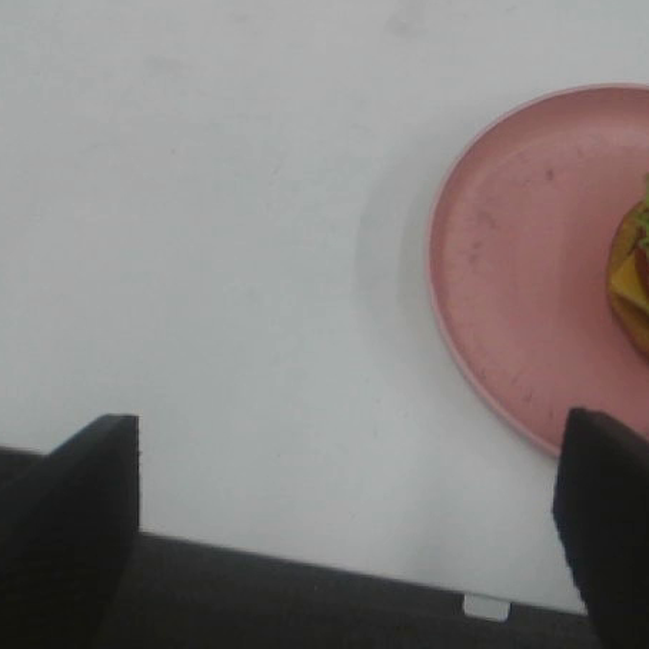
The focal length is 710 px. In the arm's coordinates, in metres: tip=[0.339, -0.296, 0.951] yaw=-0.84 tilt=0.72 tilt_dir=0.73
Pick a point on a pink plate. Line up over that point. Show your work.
Pink plate: at (536, 278)
Where the gripper would land: (337, 512)
Error right in the image ≈ 0.099 m
Error up in the image ≈ 0.109 m
Image right, in the arm's axes = (cos(yaw), sin(yaw)) = (cos(-0.84), sin(-0.84)) = (0.667, -0.745)
Image up, in the arm's axes = (-sin(yaw), cos(yaw)) = (0.745, 0.667)
Move = error right × image right + error up × image up = 0.099 × (0.667, -0.745) + 0.109 × (0.745, 0.667) = (0.147, -0.001) m
Target = tip + move = (0.339, -0.296) + (0.147, -0.001) = (0.486, -0.297) m
Distance to move = √(0.147² + (-0.001)²) = 0.147 m
Already lined up (within 0.02 m)? 0.147 ≥ 0.02, so no
